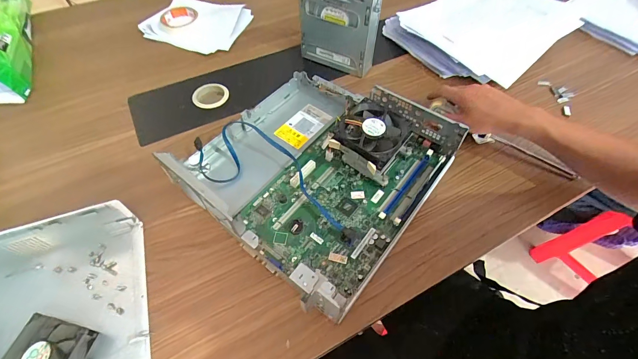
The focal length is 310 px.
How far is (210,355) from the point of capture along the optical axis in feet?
1.179

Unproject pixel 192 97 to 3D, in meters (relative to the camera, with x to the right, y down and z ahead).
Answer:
(-0.243, -0.157, 0.594)

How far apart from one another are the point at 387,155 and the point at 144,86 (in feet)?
1.632

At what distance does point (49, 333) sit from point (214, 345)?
7.50 inches

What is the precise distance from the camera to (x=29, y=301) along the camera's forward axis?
396mm

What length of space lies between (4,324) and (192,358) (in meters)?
0.247

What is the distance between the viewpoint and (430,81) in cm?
66.0

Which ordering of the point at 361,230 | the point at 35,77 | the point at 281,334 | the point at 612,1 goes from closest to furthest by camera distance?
1. the point at 281,334
2. the point at 361,230
3. the point at 35,77
4. the point at 612,1

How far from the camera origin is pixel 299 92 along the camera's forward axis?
0.615 m

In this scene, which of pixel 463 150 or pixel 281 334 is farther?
pixel 463 150

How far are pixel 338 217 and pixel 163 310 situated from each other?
0.846 feet

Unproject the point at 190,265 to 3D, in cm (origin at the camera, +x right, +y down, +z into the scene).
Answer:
(-17.4, 11.7, 42.1)

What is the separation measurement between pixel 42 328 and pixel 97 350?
0.068 metres

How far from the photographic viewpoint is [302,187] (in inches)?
18.47

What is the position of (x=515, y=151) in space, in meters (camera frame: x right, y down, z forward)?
(0.351, -0.051, 0.551)

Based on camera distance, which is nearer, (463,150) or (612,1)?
(463,150)

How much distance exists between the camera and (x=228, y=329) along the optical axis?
37.5 cm

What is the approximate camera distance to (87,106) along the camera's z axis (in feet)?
1.910

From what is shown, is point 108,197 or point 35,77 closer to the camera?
point 108,197

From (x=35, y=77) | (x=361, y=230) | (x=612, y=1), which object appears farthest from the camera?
(x=612, y=1)

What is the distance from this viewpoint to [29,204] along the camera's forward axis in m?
0.471

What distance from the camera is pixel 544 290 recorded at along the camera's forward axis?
1137 millimetres

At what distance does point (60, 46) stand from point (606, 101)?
113.9 cm
